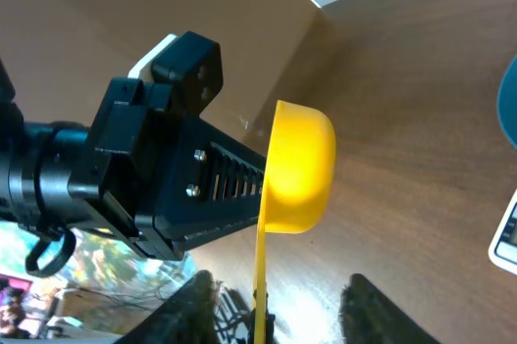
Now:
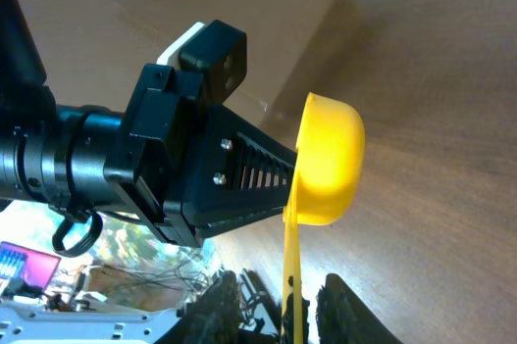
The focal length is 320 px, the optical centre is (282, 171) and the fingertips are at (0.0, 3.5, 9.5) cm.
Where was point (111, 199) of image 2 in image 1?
[84, 215]
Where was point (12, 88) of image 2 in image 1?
out of view
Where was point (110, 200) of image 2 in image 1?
[84, 217]
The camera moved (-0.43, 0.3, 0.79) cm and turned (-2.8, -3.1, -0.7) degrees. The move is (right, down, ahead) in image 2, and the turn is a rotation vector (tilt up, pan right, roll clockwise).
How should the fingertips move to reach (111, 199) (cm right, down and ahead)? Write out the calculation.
In image 1: (84, 215)
Lens distortion: small
Without the rotation = (84, 215) rotated by (2.8, 3.1, 0.7) degrees = (108, 196)
Parallax in x = 108 − 111 = -3 px, too small to triangulate
Estimated depth ≈ 16.3 cm
Right of the camera = (x − centre x) × depth / focal length = (111 − 282) × 16.3 / 320 = -8.7 cm
Down from the camera = (y − centre y) × depth / focal length = (199 − 171) × 16.3 / 320 = 1.4 cm
From the fingertips = (right, down, depth) − fingertips = (-8.7, 1.4, 16.3) − (0.0, 3.5, 9.5) = (-8.7, -2.1, 6.8) cm
Between the fingers? no
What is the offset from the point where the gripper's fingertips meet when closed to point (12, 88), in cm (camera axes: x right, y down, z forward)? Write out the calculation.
In image 1: out of view, so can't triangulate
Estimated depth ≈ 14.7 cm
Right of the camera ≈ -12.6 cm
Down from the camera ≈ -3.9 cm
From the fingertips = (right, down, depth) − fingertips = (-12.6, -3.9, 14.7) − (0.0, 3.5, 9.5) = (-12.6, -7.4, 5.2) cm
Between the fingers? no
